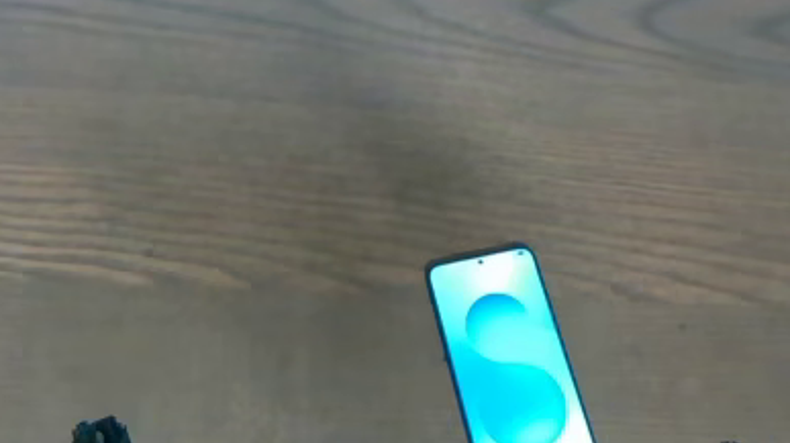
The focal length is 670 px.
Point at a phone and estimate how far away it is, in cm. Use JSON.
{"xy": [507, 358], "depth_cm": 42.2}
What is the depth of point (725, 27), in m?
0.560
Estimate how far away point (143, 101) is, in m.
0.475
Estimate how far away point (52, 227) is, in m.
0.432
